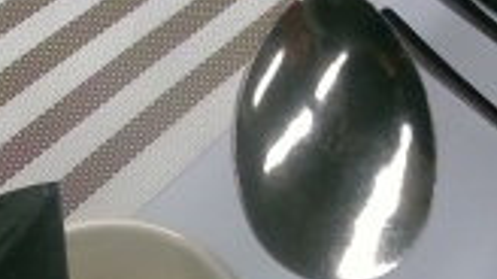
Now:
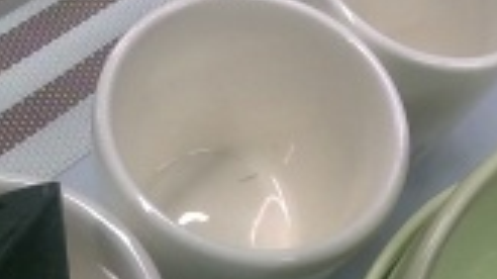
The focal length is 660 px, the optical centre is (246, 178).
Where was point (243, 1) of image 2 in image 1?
out of view
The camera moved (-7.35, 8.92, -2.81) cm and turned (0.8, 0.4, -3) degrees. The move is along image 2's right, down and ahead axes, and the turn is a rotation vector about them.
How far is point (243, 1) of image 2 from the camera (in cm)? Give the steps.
Match in image 1: out of view, so can't triangulate
Estimated depth ≈ 14.1 cm
